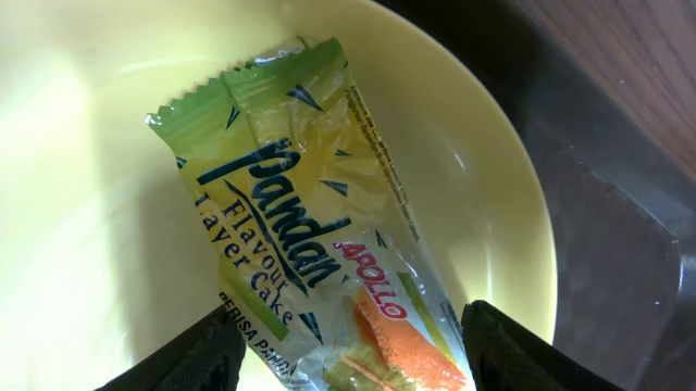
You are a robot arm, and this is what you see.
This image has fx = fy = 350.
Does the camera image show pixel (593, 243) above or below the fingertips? above
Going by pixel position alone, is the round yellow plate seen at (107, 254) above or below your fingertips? above
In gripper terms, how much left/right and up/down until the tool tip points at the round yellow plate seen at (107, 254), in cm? 5.8 to the left, 2.2 up
